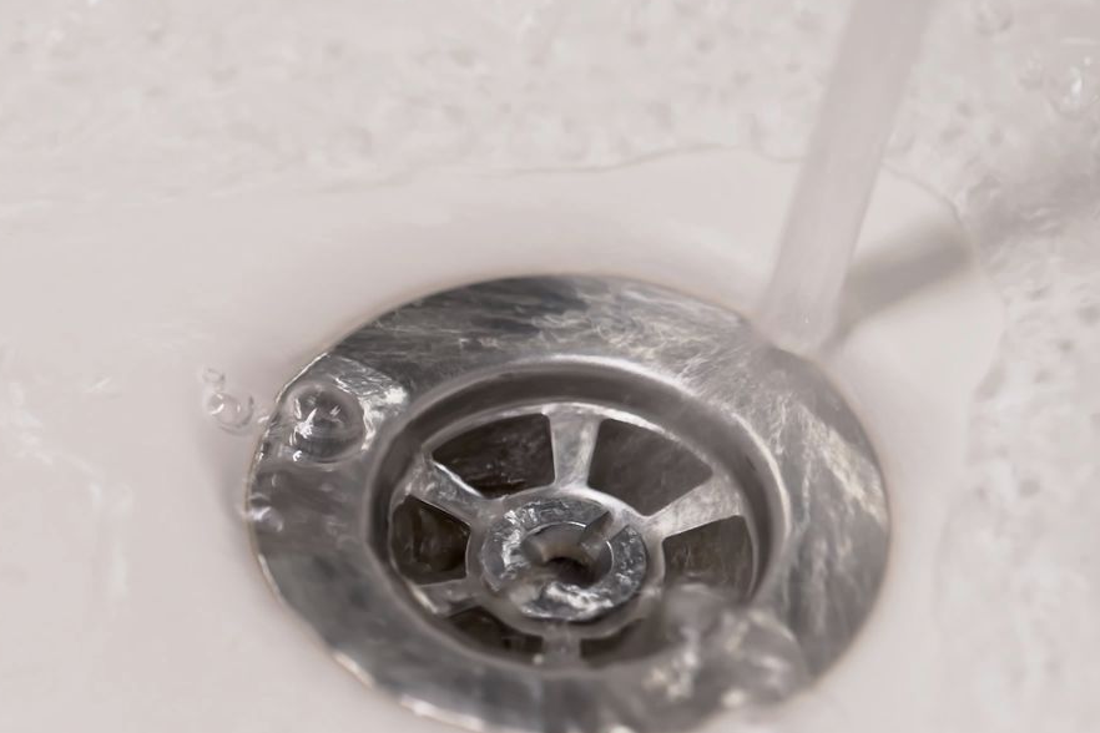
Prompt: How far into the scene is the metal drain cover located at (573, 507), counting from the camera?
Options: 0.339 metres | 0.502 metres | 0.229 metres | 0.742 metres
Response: 0.339 metres

